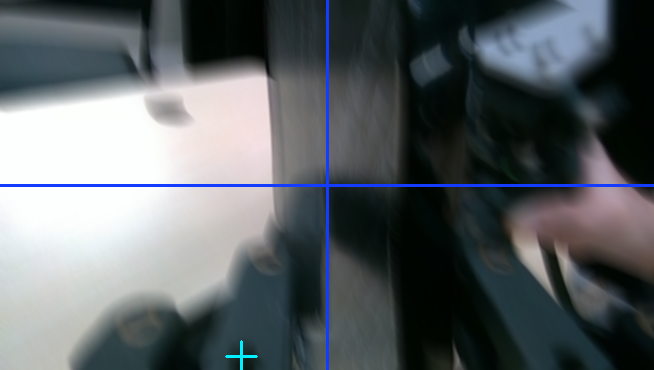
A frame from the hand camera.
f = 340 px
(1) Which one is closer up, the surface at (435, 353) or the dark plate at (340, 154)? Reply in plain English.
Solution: In the comparison between the surface at (435, 353) and the dark plate at (340, 154), the closer to the camera is the surface at (435, 353).
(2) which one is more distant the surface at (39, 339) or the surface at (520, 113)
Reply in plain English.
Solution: Seen from the camera, of the surface at (39, 339) and the surface at (520, 113) the further one is the surface at (39, 339).
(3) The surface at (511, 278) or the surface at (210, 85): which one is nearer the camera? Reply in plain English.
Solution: From the camera's viewpoint, the closer of the surface at (511, 278) and the surface at (210, 85) is the surface at (511, 278).
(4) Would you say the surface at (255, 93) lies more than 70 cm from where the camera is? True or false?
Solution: false
